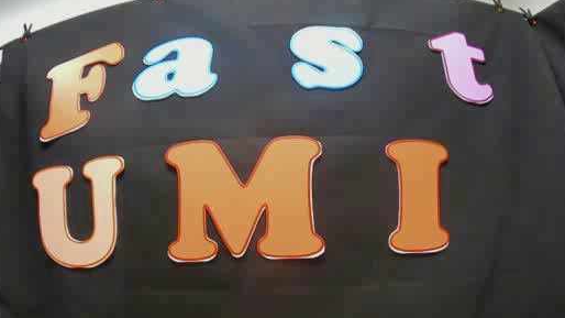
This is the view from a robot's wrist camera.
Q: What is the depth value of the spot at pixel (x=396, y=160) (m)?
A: 0.830 meters
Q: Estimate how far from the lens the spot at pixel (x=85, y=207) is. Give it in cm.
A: 83.7 centimeters
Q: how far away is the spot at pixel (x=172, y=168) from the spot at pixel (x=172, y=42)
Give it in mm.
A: 425 millimeters
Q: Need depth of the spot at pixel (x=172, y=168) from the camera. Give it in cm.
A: 84.0 centimeters
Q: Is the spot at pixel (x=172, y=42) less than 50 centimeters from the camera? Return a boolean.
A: False
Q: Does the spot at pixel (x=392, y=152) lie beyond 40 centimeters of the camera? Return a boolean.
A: True
